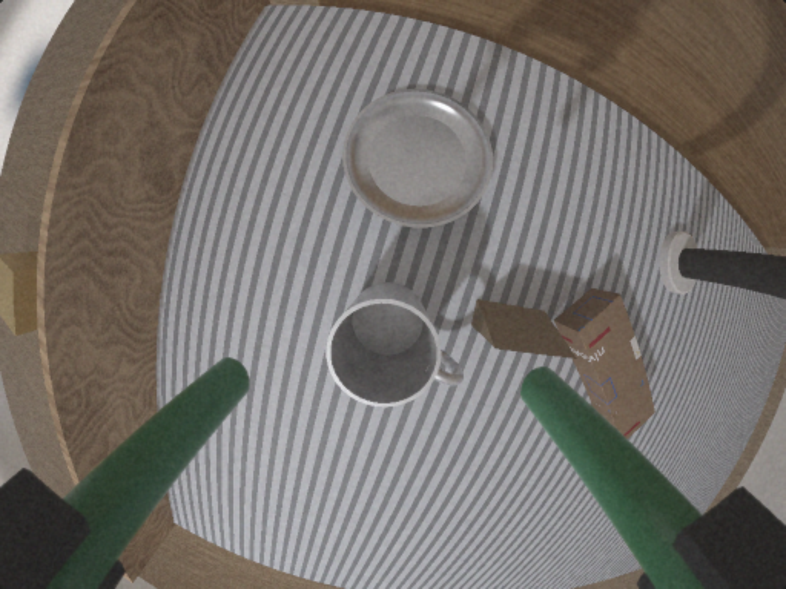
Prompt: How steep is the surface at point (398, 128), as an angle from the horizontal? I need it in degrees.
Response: 1

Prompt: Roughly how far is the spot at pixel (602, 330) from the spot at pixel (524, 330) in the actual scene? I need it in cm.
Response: 9.3

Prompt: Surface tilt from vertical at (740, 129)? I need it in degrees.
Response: 0

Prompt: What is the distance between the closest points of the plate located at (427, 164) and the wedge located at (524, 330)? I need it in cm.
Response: 8.7

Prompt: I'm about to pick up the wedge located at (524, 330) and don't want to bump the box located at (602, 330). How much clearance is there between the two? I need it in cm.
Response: 1.4

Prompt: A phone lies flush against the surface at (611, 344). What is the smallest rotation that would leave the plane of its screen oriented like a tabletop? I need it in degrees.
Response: 0

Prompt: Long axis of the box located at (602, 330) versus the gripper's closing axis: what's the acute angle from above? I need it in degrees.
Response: 53

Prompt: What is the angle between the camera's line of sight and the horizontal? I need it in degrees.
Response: 82

